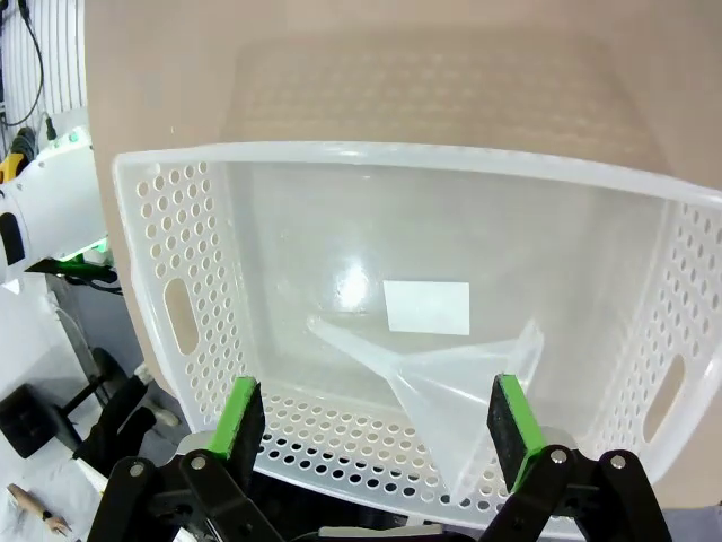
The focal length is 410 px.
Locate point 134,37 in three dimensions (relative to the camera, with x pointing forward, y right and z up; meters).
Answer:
(0.224, -0.165, 0.172)

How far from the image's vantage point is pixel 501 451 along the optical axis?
0.384ft

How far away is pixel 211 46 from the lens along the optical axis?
0.213 m

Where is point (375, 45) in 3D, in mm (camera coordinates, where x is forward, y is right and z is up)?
(187, 6, 119)

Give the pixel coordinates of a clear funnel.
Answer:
(451, 391)

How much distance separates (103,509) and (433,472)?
0.229m

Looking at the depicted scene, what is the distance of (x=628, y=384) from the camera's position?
0.686 feet

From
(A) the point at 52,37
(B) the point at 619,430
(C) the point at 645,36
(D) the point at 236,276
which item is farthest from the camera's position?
(A) the point at 52,37

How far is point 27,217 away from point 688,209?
0.575 meters

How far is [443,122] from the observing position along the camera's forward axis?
19.5 cm

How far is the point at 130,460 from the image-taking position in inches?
3.41

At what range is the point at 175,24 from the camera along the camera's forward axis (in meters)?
0.212

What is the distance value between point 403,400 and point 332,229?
0.126 metres

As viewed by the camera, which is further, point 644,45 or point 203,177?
point 203,177

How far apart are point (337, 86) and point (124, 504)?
0.207 metres

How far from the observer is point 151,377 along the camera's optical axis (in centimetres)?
199.7

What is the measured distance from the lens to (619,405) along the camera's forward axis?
0.214 metres

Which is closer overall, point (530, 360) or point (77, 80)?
point (530, 360)
